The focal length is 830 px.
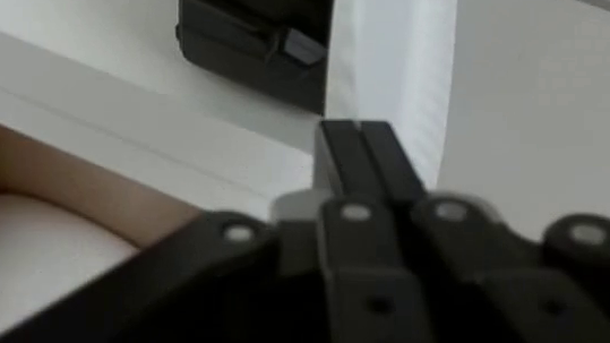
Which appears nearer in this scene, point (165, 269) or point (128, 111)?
point (165, 269)

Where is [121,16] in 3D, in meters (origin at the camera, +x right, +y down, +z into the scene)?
(-0.193, -0.163, 0.849)

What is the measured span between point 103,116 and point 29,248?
0.16 meters

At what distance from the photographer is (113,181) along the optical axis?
1.468 ft

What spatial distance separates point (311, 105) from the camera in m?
0.77

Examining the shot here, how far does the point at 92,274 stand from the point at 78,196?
0.218 feet

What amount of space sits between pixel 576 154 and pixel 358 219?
767 millimetres

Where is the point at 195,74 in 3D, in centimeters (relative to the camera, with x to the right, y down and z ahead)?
(-11.2, -9.9, 83.6)

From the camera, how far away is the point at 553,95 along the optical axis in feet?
2.85

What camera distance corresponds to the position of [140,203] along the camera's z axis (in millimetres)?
469

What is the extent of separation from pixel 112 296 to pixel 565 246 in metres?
0.07

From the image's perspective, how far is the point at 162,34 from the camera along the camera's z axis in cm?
84.6

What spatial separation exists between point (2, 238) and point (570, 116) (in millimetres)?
570

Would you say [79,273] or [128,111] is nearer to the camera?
[128,111]

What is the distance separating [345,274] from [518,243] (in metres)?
0.03

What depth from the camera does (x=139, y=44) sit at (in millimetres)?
842

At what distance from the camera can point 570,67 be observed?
0.88 m

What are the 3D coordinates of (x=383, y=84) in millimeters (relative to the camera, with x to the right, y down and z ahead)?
(17, -19, 182)

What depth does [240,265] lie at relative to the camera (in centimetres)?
11.6

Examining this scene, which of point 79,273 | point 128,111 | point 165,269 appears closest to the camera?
point 165,269

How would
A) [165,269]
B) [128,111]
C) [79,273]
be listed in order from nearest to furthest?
1. [165,269]
2. [128,111]
3. [79,273]

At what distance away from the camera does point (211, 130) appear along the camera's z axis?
0.43m
